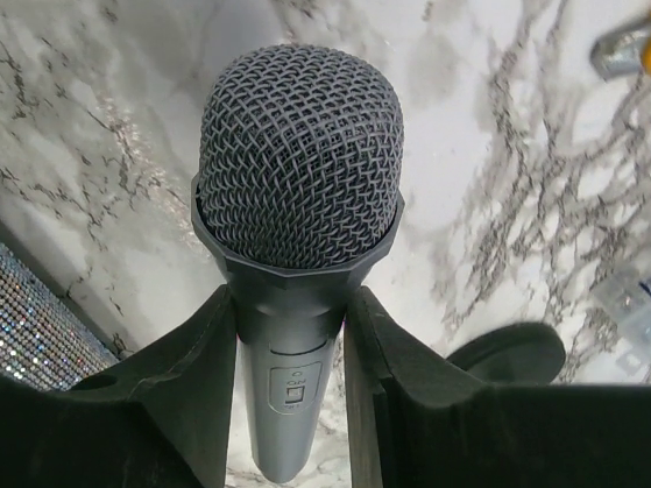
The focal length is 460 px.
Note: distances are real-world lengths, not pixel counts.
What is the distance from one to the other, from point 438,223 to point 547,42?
0.090m

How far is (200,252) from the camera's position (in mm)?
198

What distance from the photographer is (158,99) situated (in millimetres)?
150

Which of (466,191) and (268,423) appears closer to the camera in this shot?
(268,423)

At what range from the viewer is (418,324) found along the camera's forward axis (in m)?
0.283

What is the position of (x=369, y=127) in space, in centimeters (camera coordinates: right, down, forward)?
(0.9, -2.3, 9.0)

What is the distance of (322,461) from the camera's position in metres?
0.379

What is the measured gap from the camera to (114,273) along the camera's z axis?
0.192 m

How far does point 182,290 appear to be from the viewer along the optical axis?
8.25 inches

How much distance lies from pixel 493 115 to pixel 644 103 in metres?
0.081

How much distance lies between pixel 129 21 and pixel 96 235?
8.4cm

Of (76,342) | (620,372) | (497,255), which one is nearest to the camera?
(76,342)

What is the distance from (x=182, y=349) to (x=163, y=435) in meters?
0.028

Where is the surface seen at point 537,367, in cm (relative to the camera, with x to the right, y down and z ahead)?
(15.4, 9.0, 33.4)

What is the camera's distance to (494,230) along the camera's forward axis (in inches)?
9.57

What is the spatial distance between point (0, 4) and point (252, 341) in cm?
11.7

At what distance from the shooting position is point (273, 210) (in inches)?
3.67

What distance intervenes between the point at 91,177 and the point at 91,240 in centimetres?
3.0

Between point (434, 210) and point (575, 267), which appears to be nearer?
point (434, 210)

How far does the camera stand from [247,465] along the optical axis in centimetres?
34.6

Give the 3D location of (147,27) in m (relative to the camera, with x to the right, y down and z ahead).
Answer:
(-0.054, -0.066, 0.135)

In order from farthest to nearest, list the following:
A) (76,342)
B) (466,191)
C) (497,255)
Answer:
(497,255)
(466,191)
(76,342)

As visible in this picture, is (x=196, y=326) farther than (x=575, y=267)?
No
